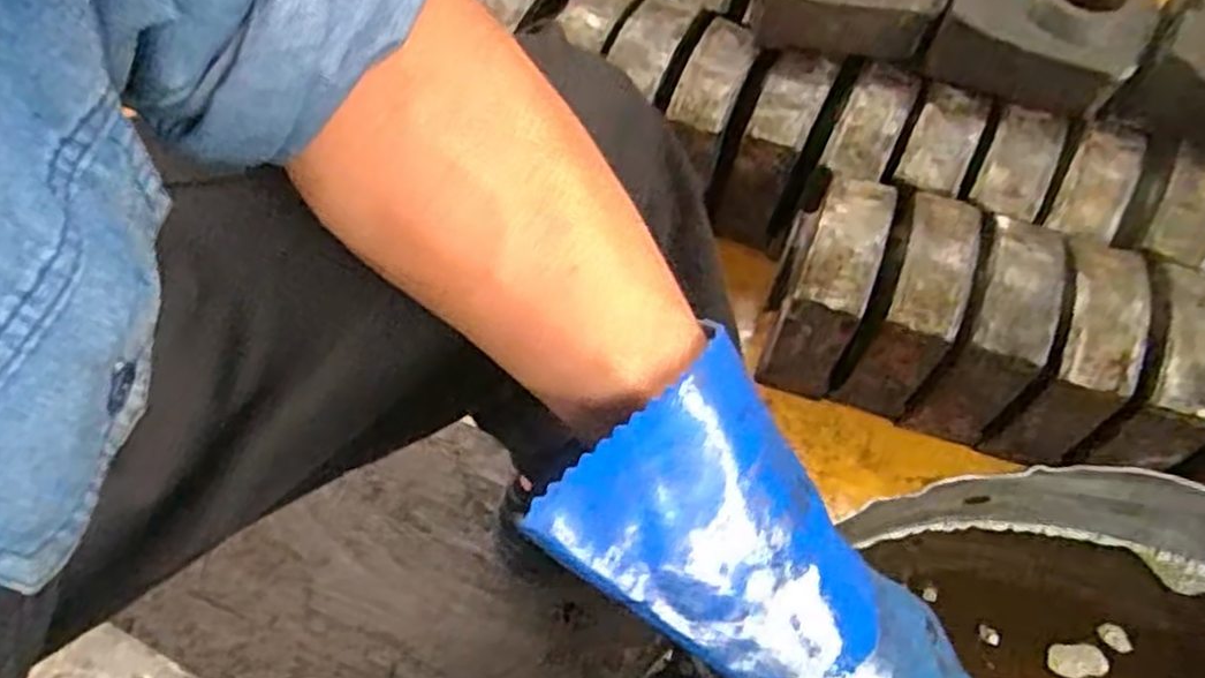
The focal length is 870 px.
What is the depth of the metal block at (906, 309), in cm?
85.3
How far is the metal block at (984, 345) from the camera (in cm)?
83.4
